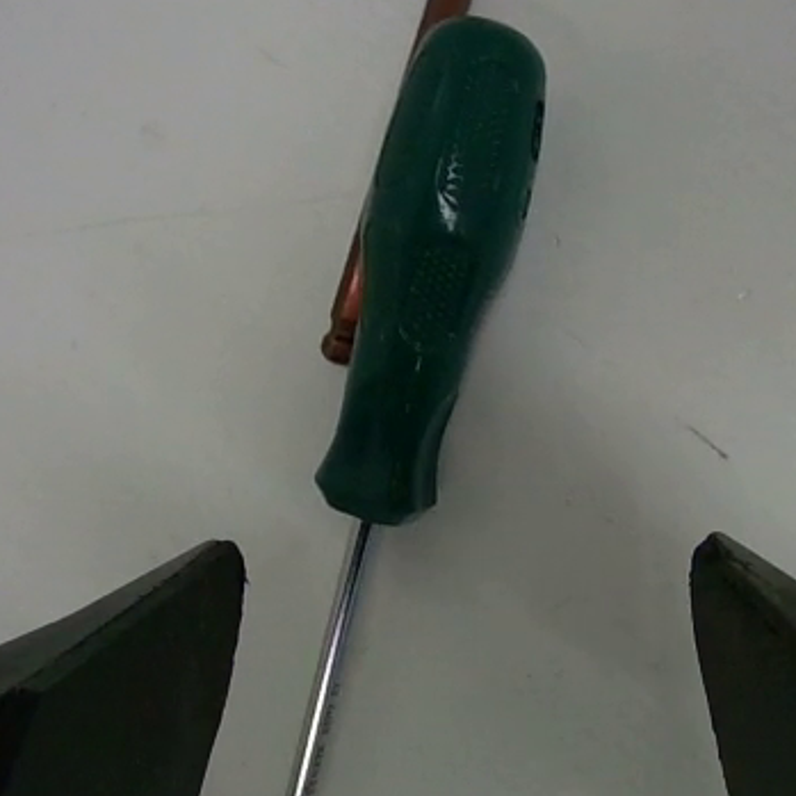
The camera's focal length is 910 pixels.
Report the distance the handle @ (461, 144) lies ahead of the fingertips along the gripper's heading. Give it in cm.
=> 6.4 centimeters
